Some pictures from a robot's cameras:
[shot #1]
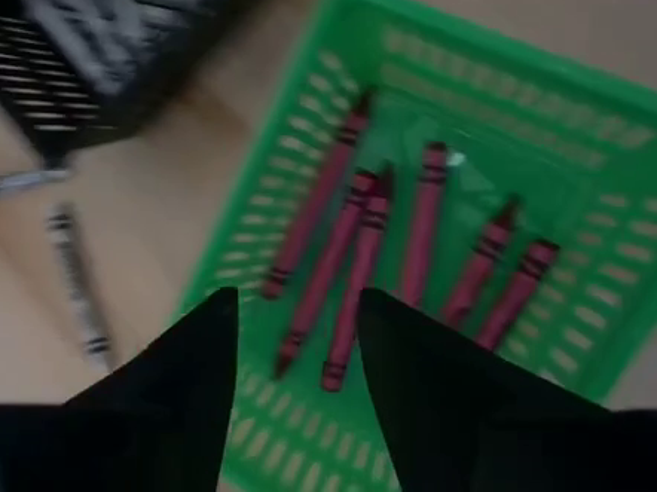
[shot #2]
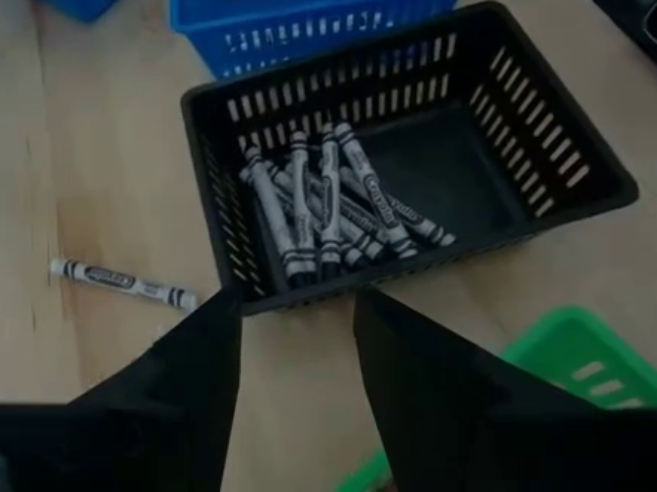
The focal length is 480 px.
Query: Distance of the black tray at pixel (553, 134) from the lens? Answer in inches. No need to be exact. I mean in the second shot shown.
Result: about 8 inches
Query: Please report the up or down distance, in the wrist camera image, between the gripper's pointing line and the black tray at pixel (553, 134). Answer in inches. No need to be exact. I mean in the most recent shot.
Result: up: 1 inch
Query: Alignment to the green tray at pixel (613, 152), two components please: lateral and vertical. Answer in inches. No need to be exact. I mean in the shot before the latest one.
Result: right: 4 inches, then up: 1 inch
